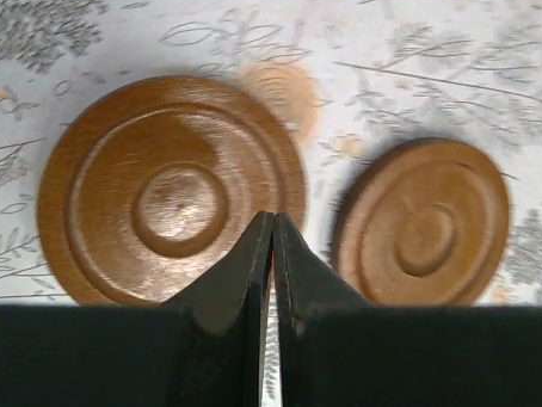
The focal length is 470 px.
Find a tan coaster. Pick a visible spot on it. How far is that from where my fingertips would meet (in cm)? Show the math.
Where the fingertips would meet: pixel (270, 219), depth ≈ 14.9 cm
Tan coaster: pixel (155, 182), depth ≈ 18.4 cm
Forward = object depth - fingertip depth = 18.4 - 14.9 = 3.5 cm
Right of the fingertips ≈ -4.6 cm
Down from the fingertips ≈ -1.0 cm
Total distance = √(forward² + right² + down²) = √(3.5² + (-4.6)² + (-1.0)²) = 5.9 cm
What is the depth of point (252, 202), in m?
0.202
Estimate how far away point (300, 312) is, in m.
0.072
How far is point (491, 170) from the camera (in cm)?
24.7
